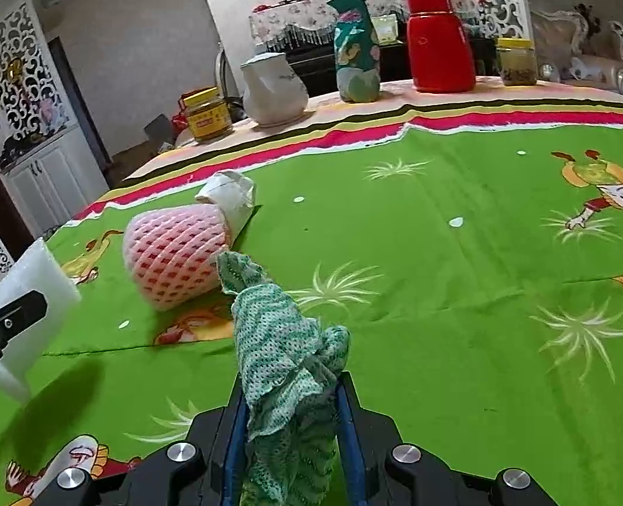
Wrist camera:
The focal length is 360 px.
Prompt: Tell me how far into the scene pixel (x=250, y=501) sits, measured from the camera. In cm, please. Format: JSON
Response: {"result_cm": 8.9}

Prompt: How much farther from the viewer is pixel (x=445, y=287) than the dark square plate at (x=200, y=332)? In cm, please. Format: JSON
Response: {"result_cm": null}

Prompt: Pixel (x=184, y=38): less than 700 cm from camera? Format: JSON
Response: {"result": true}

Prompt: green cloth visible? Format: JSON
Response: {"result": true}

